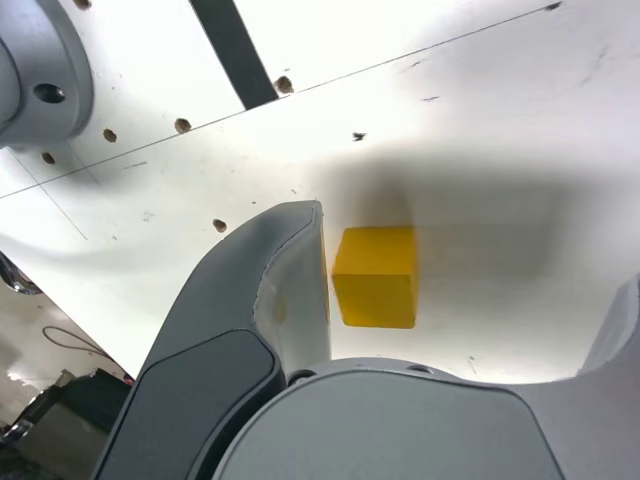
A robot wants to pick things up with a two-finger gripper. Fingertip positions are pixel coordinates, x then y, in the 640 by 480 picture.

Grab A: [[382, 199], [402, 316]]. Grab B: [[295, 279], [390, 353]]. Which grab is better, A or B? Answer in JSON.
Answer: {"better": "A", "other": "misses"}

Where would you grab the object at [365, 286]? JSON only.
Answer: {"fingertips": [[327, 264], [438, 264]]}

